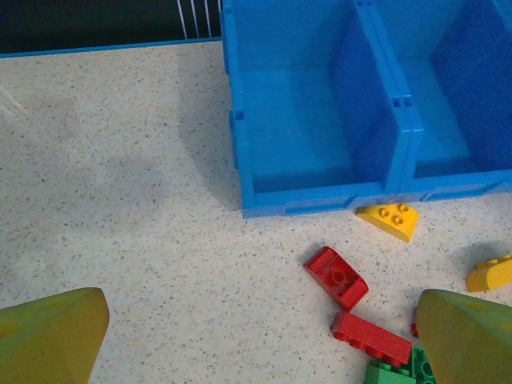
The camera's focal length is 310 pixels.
Question: Would shifting the gripper to the right, as the camera sees it, shrink its sideways misalignment with the yellow lego located at (397, 219)?
Answer: yes

Question: Is the strip of image to the left of the yellow lego located at (397, 219) wider than the strip to its right?
Answer: yes

